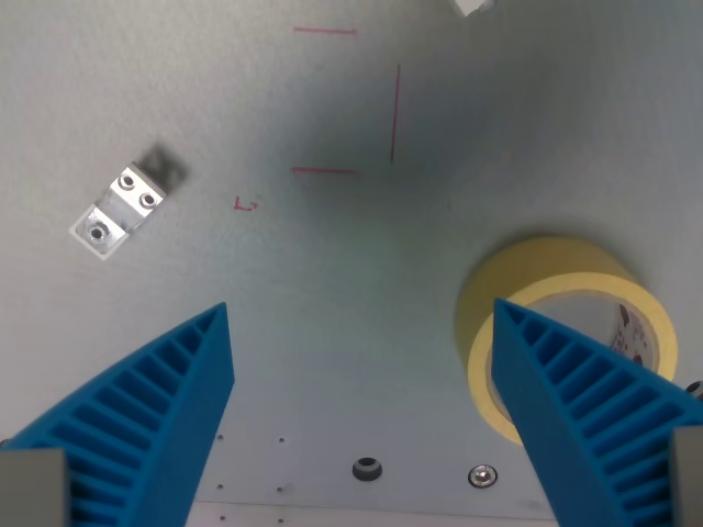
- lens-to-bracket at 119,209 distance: 309mm.
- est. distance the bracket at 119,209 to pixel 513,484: 272mm.
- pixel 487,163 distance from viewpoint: 327mm.
